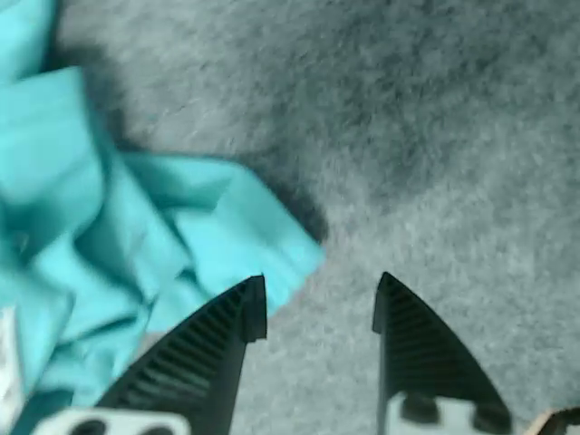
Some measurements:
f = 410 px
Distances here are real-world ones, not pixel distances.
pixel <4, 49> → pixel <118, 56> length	3.4 centimeters.
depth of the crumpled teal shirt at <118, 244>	13.6 centimeters.
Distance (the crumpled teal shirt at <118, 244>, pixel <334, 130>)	8.4 centimeters.
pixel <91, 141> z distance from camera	13.1 centimeters.
